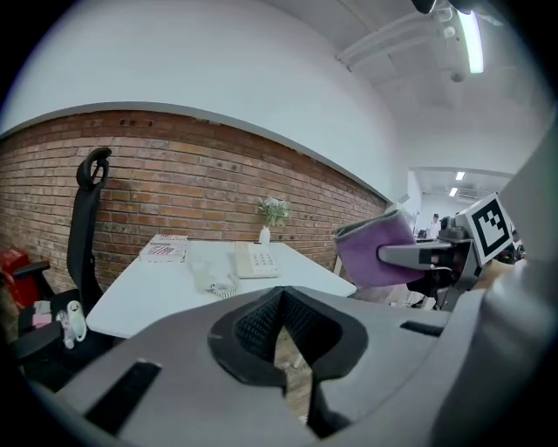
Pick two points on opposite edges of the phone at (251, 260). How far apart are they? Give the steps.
Real size ≈ 15.0 cm
Edge pixels: (235, 260), (274, 260)
Apparent size = 274 − 235 = 39 px
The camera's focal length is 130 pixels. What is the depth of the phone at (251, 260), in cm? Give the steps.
Depth = focal length × real size / apparent size = 130 × 15.0 / 39 = 50.0 cm
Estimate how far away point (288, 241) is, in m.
1.007
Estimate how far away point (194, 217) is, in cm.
66.0
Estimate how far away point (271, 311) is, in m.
0.081
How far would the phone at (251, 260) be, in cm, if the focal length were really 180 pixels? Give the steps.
Depth = focal length × real size / apparent size = 180 × 15.0 / 39 = 69.2 cm
